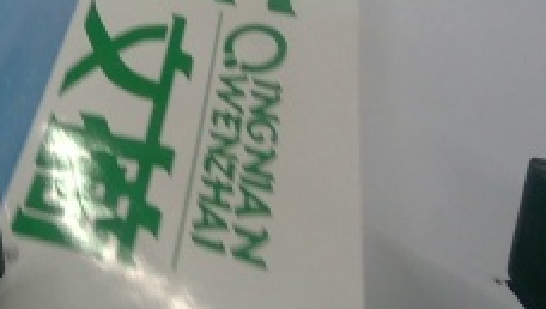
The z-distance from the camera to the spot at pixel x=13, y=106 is 4 inches.
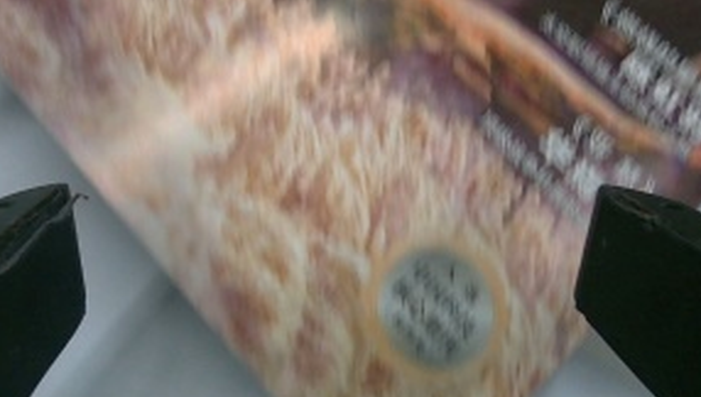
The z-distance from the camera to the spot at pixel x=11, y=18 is 4 inches.
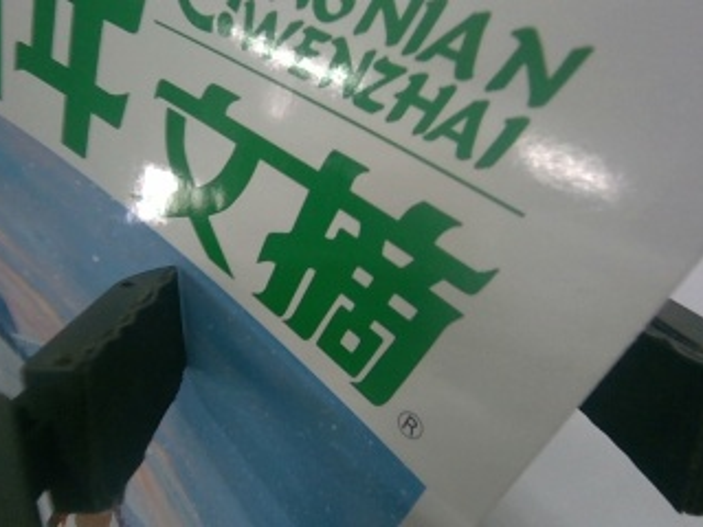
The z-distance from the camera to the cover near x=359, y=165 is 3 inches.
